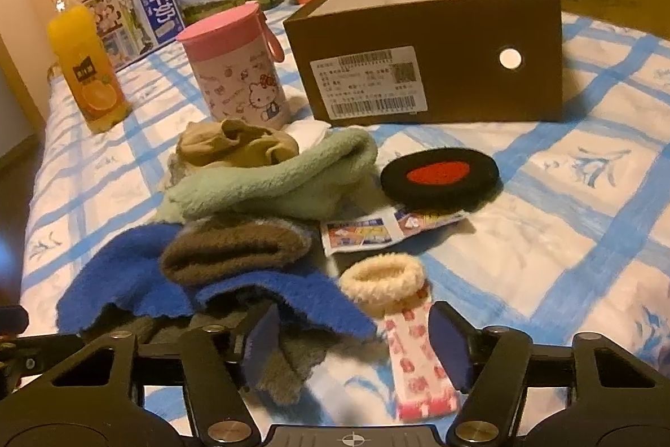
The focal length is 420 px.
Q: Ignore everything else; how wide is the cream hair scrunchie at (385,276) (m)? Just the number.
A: 0.047
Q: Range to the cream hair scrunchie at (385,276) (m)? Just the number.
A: 0.256
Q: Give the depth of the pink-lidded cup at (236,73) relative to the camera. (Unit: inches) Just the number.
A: 15.4
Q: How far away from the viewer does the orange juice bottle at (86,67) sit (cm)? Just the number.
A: 56.4
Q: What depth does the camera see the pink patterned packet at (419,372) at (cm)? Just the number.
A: 20.6
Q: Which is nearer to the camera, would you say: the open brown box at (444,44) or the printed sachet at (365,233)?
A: printed sachet
